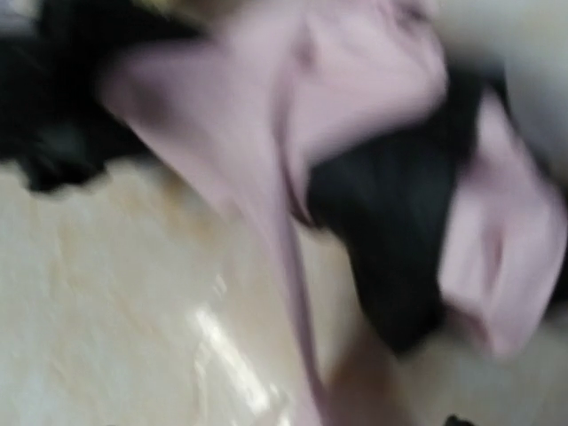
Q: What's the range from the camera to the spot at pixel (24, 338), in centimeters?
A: around 26cm
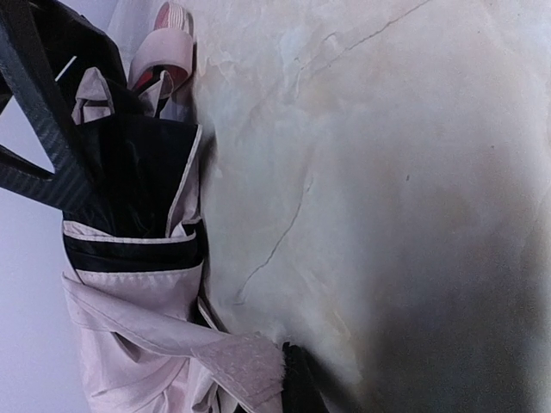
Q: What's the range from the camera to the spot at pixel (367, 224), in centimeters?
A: around 7cm
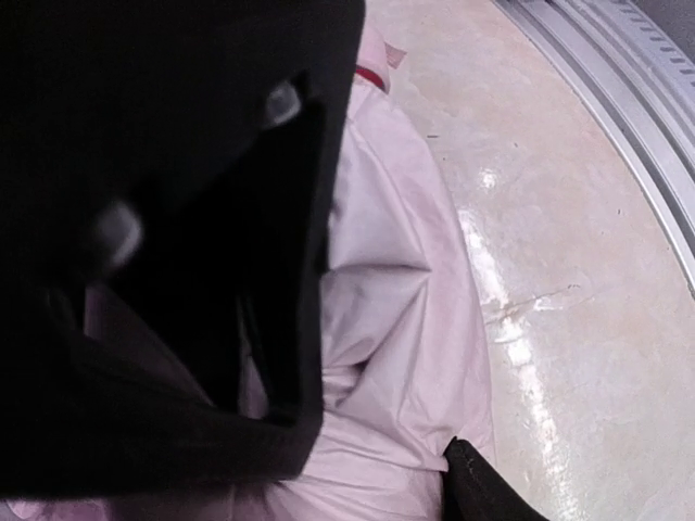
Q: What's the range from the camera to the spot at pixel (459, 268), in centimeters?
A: around 10cm
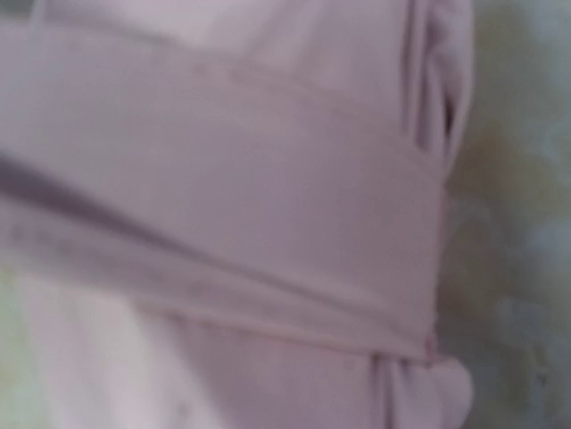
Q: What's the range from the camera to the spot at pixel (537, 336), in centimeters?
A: around 11cm
